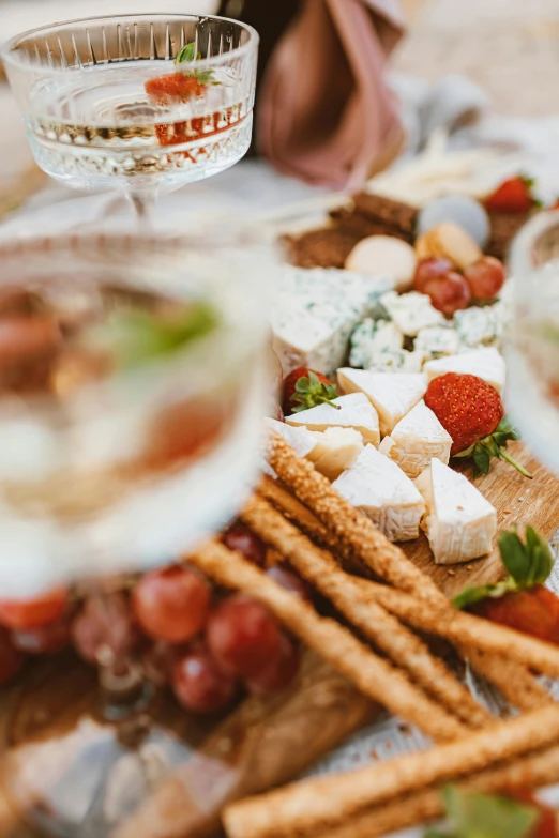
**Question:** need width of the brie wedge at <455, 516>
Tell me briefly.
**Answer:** The brie wedge at <455, 516> measures 26 millimetres across.

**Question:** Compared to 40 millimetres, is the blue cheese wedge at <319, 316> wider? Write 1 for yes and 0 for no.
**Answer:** 1

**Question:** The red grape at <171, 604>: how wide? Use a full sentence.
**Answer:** A grasp on the red grape at <171, 604> requires a jaw opening of about 22 millimetres.

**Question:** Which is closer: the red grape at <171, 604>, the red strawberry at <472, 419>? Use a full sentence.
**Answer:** Measured from the camera, the closer of the red grape at <171, 604> and the red strawberry at <472, 419> is the red grape.

